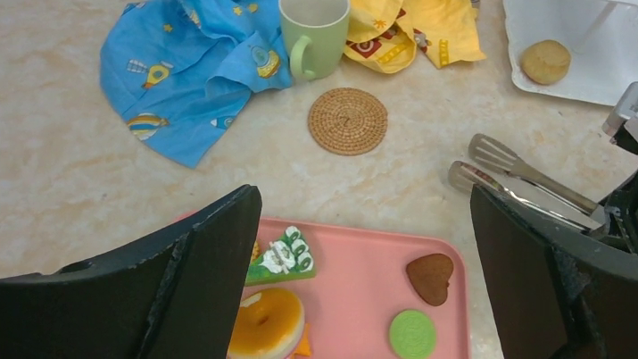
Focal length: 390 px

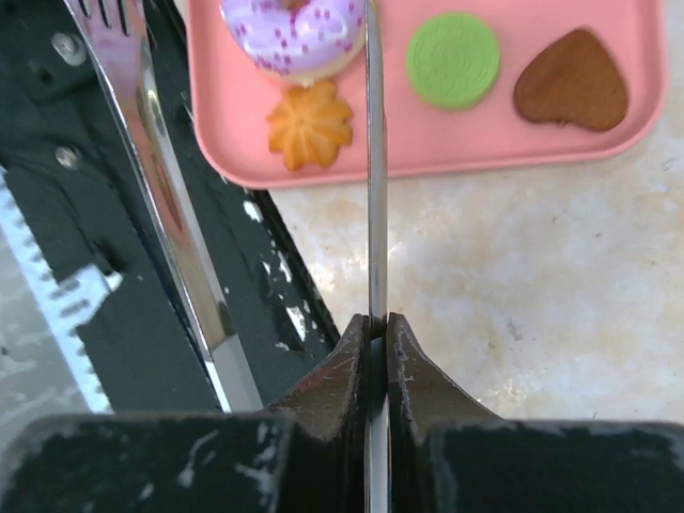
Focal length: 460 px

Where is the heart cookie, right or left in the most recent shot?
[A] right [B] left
A
